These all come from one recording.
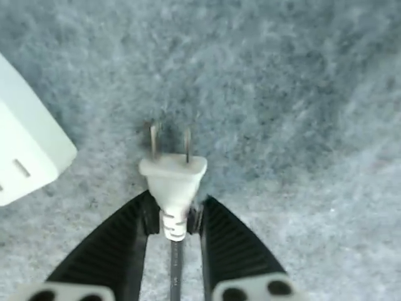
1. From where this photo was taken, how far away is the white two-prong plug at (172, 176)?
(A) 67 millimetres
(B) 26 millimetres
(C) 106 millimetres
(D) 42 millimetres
(C) 106 millimetres
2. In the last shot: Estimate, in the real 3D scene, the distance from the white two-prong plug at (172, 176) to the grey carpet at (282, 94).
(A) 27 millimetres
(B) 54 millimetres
(B) 54 millimetres
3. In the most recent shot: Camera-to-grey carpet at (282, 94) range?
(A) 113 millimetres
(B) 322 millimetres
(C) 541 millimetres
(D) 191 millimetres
(A) 113 millimetres
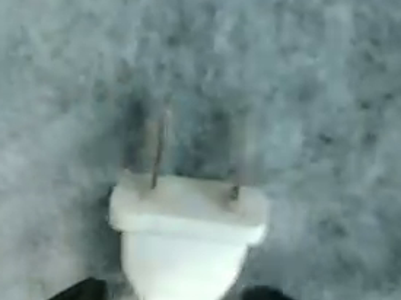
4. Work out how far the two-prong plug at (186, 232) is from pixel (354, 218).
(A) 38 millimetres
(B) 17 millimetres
(A) 38 millimetres
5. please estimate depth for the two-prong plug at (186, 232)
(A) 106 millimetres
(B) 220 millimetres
(A) 106 millimetres
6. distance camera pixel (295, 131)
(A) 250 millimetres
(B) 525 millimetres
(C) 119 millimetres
(C) 119 millimetres
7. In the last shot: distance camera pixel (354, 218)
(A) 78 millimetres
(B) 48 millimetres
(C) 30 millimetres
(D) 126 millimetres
(D) 126 millimetres
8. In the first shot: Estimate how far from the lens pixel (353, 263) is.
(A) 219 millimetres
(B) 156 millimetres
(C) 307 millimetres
(B) 156 millimetres
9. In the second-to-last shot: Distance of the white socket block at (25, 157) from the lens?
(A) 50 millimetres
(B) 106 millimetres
(B) 106 millimetres
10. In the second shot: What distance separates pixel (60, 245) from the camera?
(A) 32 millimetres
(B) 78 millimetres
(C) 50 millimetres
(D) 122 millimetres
(D) 122 millimetres
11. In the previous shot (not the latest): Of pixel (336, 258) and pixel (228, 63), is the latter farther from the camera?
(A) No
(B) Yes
(A) No
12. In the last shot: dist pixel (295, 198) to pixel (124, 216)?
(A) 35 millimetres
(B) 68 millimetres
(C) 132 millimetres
(A) 35 millimetres
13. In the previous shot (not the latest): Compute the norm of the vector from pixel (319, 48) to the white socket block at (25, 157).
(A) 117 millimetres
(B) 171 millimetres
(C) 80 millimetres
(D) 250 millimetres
(A) 117 millimetres
